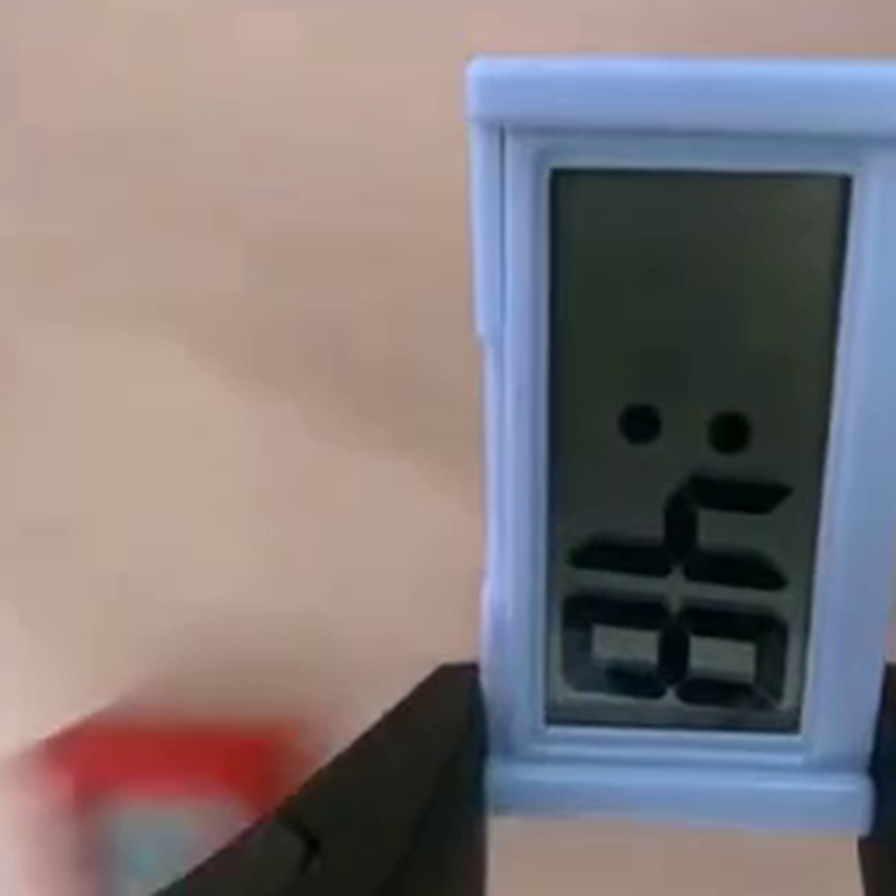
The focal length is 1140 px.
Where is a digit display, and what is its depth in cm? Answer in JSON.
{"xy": [691, 250], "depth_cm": 8.2}
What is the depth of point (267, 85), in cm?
13.5
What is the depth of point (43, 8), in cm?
13.8
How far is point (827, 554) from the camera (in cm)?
8.8
